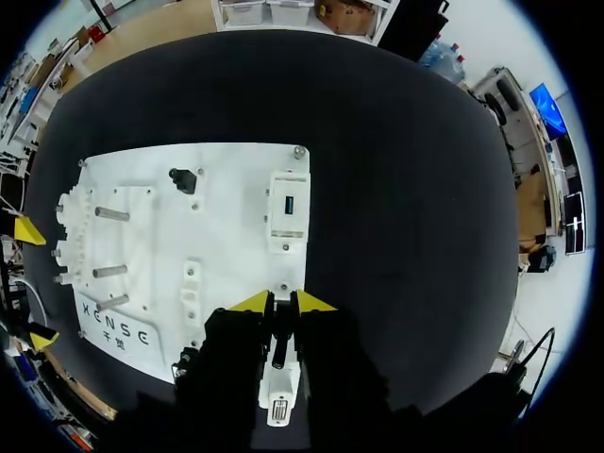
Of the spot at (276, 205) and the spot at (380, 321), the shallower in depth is the spot at (276, 205).
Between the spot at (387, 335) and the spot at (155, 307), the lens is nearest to the spot at (155, 307).
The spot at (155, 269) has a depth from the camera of 5.6 inches.
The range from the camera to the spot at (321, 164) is 6.8 inches.
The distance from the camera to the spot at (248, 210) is 6.0 inches.
